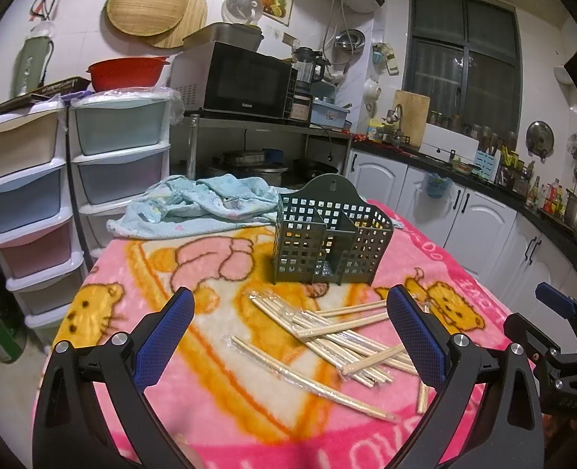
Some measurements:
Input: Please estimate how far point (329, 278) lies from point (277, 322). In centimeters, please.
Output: 12.6cm
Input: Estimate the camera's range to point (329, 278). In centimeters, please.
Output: 37.5cm
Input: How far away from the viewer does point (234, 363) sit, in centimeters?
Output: 22.4cm
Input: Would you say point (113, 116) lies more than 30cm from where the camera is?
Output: yes
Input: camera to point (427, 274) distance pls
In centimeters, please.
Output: 42.7cm
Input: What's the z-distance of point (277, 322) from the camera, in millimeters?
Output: 286mm
